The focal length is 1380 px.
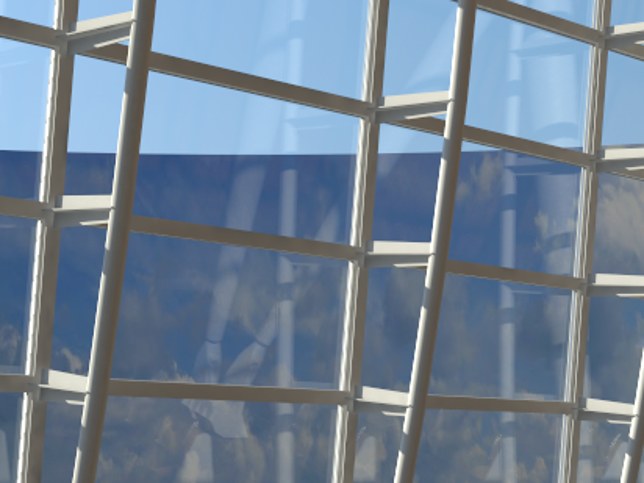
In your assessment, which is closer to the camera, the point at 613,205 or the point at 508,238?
the point at 508,238

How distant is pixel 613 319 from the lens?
12.8m

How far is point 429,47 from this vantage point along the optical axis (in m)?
11.2

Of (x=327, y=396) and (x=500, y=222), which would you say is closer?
(x=327, y=396)

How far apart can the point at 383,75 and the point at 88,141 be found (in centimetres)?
266

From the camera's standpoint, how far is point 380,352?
1085 cm

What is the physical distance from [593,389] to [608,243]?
1.36 meters

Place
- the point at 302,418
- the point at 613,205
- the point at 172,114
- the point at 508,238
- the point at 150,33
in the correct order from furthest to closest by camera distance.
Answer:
the point at 613,205
the point at 508,238
the point at 302,418
the point at 172,114
the point at 150,33

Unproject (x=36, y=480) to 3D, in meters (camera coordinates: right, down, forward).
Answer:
(-1.84, 1.54, 8.80)

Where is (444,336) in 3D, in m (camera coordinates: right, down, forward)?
(1.01, 0.79, 11.32)

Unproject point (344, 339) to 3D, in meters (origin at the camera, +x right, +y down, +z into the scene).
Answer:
(0.17, 0.76, 10.61)

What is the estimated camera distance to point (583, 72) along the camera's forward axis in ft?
40.9

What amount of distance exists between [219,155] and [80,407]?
6.77ft

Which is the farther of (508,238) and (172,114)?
(508,238)

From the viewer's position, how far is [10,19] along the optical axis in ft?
28.7

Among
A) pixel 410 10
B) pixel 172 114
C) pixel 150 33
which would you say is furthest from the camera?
pixel 410 10

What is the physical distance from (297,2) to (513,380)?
12.5ft

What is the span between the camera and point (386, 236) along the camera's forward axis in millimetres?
10910

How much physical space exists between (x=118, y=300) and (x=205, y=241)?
1.59 meters

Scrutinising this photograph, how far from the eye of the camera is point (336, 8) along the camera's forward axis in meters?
10.6

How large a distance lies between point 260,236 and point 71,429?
199cm

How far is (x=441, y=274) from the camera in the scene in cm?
998

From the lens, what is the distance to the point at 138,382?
9.31 m
